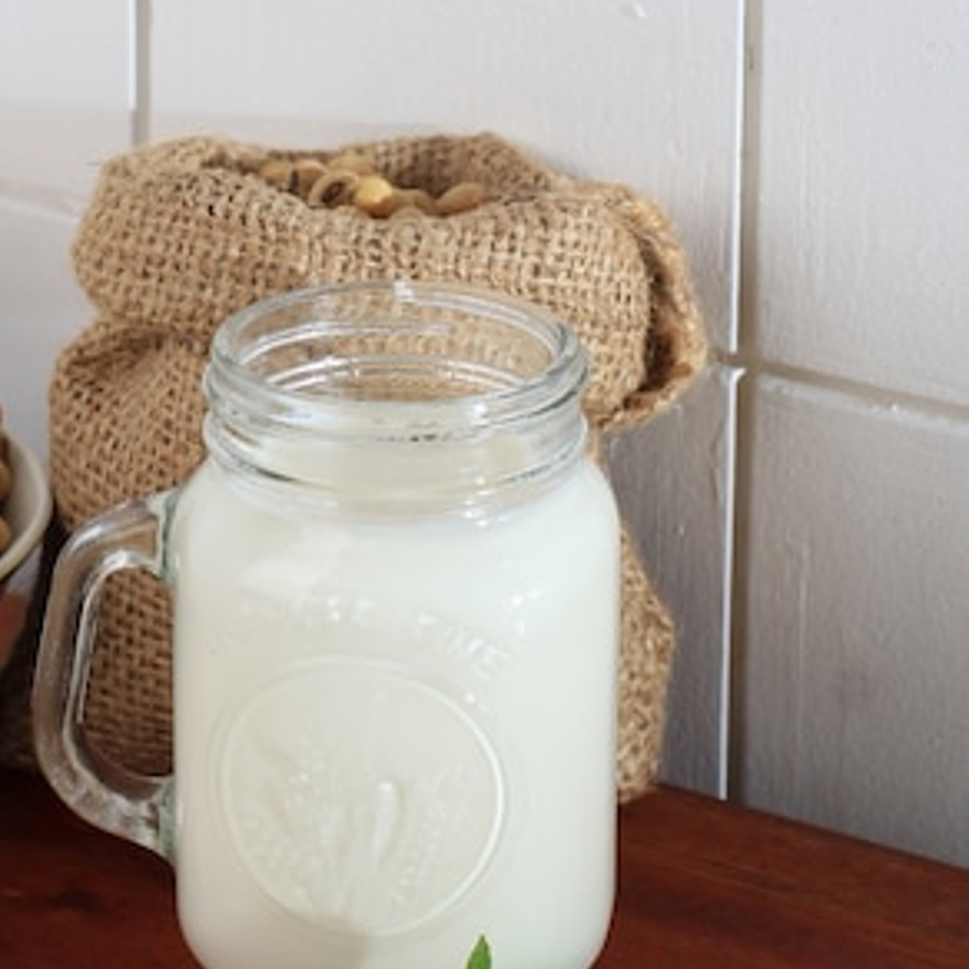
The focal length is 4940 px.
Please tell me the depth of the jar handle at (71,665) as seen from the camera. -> The z-distance from the camera to the jar handle at (71,665) is 924 millimeters.
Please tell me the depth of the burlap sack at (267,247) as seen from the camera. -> The z-distance from the camera to the burlap sack at (267,247) is 943 millimeters.
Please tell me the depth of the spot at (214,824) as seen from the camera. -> The z-distance from the camera to the spot at (214,824) is 896 millimeters.
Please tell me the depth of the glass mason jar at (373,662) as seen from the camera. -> The z-distance from the camera to the glass mason jar at (373,662) is 871 millimeters.
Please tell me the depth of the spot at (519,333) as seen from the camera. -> The z-distance from the camera to the spot at (519,333) is 905 millimeters.
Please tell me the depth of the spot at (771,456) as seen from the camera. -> The z-distance from the camera to the spot at (771,456) is 983 millimeters.
